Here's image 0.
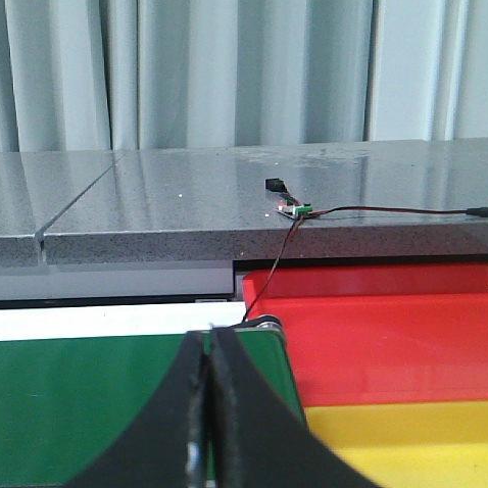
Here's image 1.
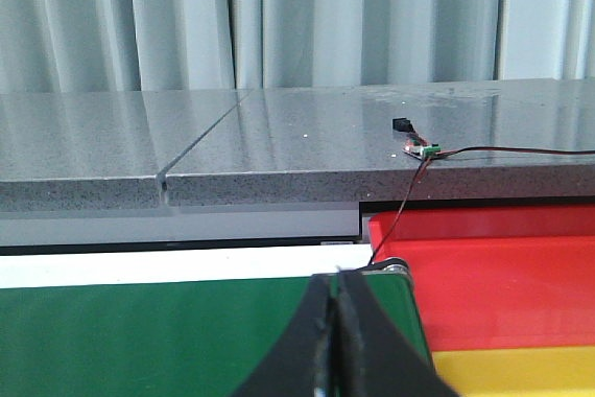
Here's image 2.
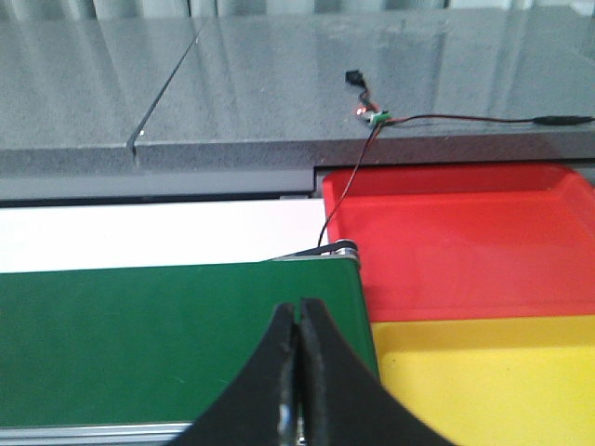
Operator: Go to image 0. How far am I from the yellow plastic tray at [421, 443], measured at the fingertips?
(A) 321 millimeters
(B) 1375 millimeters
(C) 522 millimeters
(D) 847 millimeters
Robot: A
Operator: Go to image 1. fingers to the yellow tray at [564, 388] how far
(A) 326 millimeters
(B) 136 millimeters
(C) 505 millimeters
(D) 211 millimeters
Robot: A
